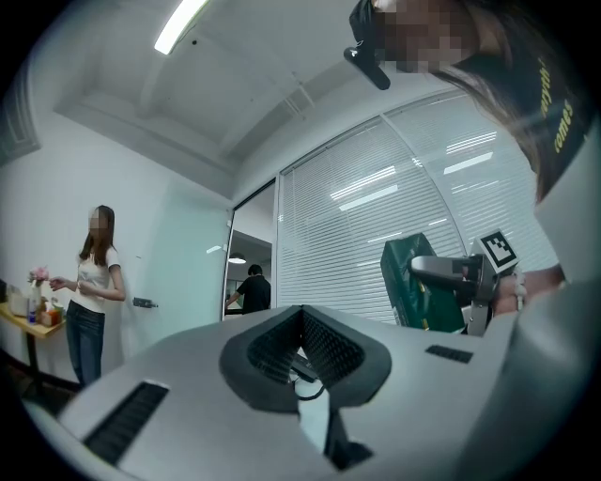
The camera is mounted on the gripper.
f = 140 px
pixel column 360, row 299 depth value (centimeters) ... 64.0
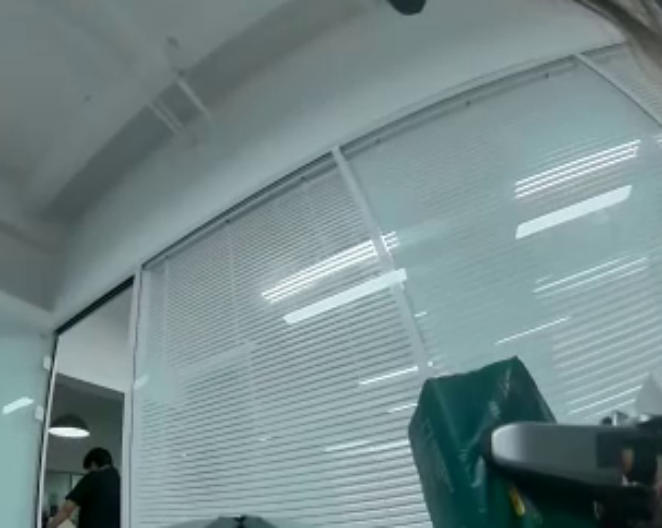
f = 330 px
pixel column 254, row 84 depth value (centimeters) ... 212.5
